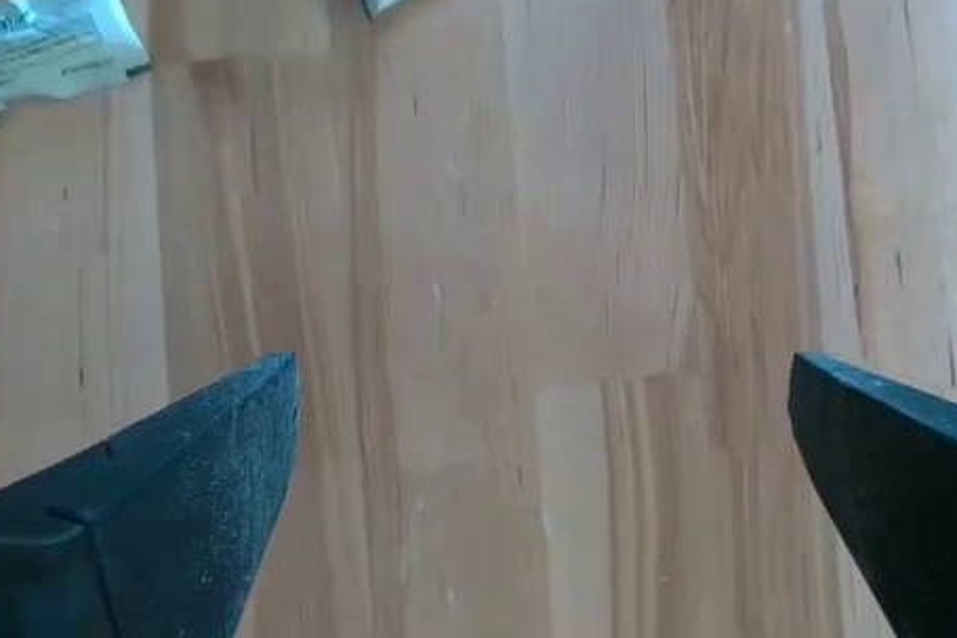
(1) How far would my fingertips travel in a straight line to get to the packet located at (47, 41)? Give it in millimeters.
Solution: 141 mm.
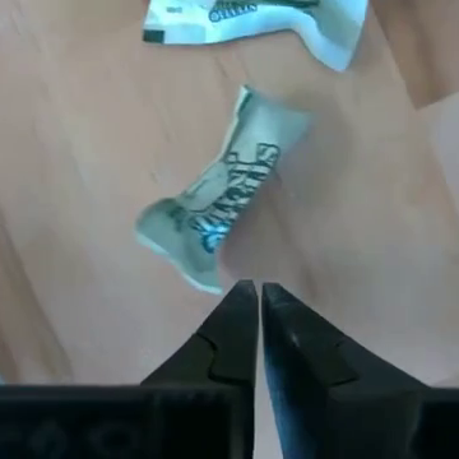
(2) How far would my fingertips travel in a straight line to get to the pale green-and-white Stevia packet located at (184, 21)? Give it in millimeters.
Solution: 81 mm.
